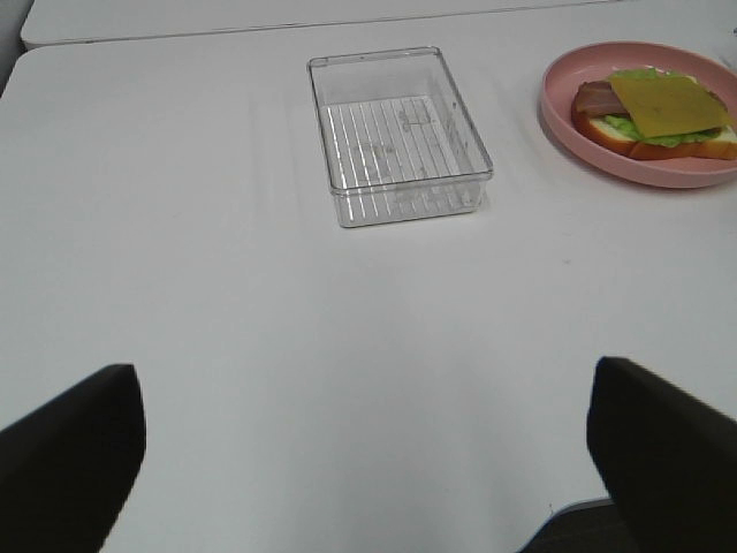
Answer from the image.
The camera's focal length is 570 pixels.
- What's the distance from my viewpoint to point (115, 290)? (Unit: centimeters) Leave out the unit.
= 43.6
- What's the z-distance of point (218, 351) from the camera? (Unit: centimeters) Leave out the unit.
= 40.2
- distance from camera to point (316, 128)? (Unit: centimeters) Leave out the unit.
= 56.6
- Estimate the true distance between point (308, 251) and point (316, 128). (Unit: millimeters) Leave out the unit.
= 160
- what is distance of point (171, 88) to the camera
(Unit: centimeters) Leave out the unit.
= 60.8
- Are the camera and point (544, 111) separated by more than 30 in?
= no
